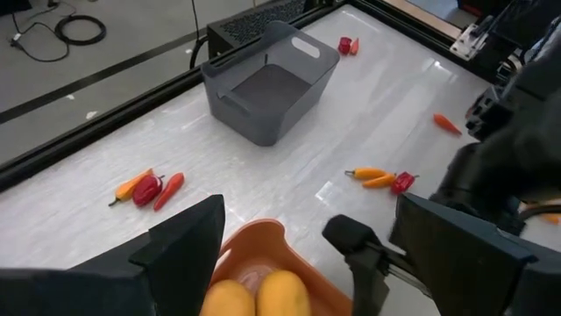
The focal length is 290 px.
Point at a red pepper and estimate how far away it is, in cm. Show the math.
Location: (404, 181)
Opposite edges: (396, 194), (409, 173)
Size in pixels = sqrt((409 - 396)^2 + (194 - 173)^2) = 25 px
True size ≈ 3.7 cm
Distance = focal length * true size / size in pixels = 290 * 3.7 / 25 = 42.9 cm
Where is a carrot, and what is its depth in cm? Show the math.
Location: (176, 181)
Opposite edges: (154, 209), (182, 174)
Size in pixels = sqrt((182 - 154)^2 + (209 - 174)^2) = 45 px
True size ≈ 5.3 cm
Distance = focal length * true size / size in pixels = 290 * 5.3 / 45 = 34.2 cm
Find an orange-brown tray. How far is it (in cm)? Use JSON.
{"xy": [256, 251], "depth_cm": 31.2}
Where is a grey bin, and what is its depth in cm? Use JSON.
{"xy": [266, 86], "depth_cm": 49.8}
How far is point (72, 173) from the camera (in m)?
0.353
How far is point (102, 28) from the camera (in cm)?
189.9
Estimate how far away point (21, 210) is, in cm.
31.9
